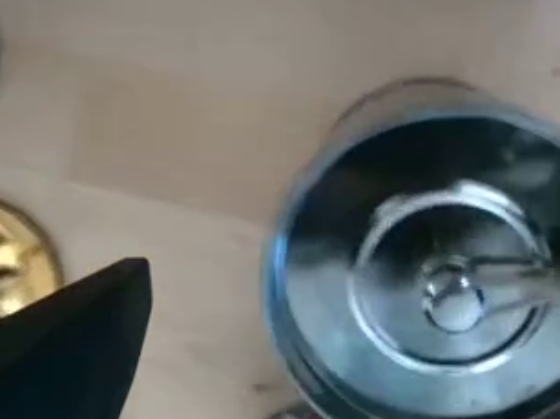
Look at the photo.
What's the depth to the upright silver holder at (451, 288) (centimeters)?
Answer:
11.5 cm
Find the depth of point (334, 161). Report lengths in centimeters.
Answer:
11.1 cm
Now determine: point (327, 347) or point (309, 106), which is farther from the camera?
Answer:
point (309, 106)
